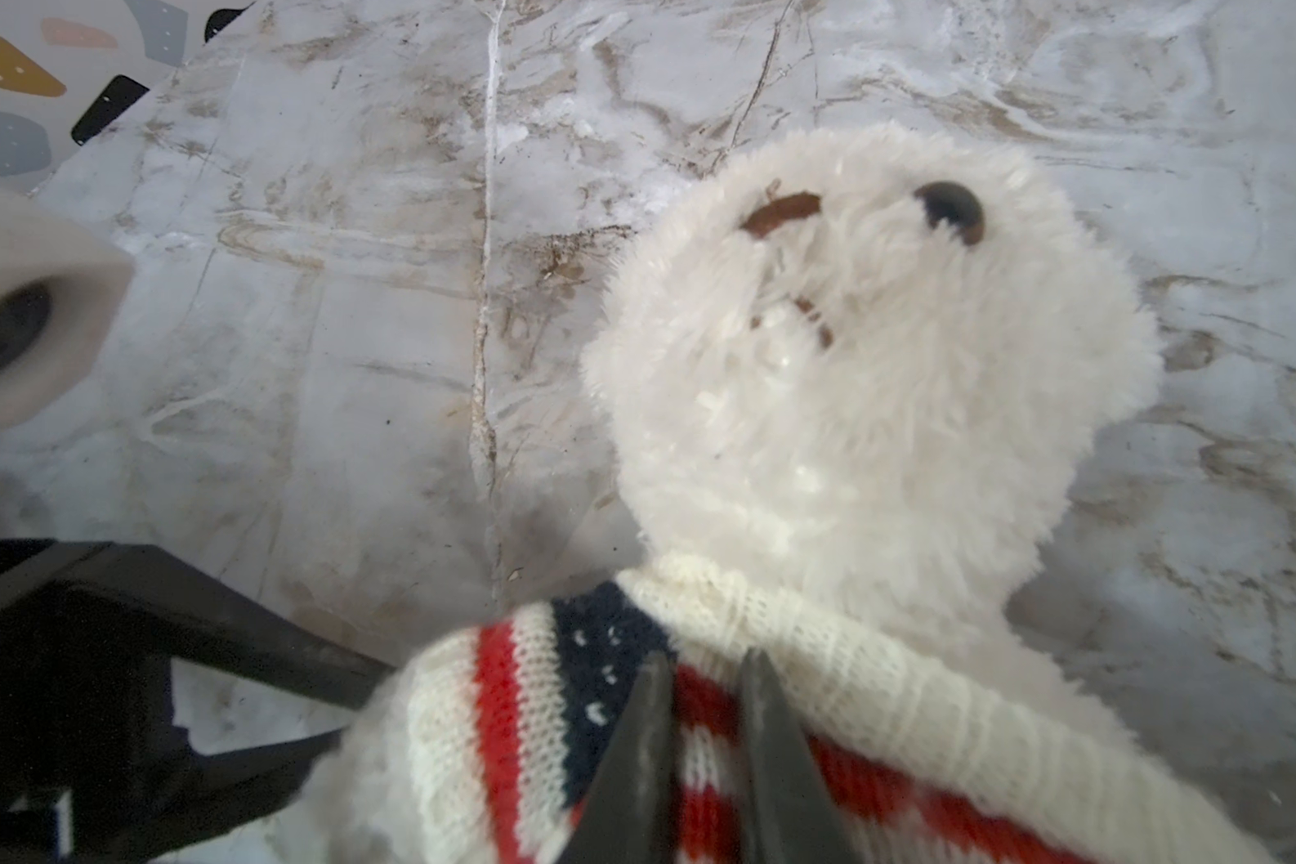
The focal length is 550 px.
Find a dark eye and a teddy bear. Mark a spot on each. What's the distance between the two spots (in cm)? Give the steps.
Dark eye: pixel (951, 204), depth ≈ 11.7 cm
Teddy bear: pixel (875, 341), depth ≈ 10.6 cm
Gap across the image ≈ 3.4 cm
Depth gap = 11.7 - 10.6 = 1.1 cm
Total distance = √(gap across the image² + depth gap²) = √(3.4² + 1.1²) = 3.6 cm
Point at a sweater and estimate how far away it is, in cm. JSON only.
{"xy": [957, 776], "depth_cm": 8.3}
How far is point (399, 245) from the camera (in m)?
0.251
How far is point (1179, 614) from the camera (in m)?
0.145
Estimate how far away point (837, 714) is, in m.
0.086
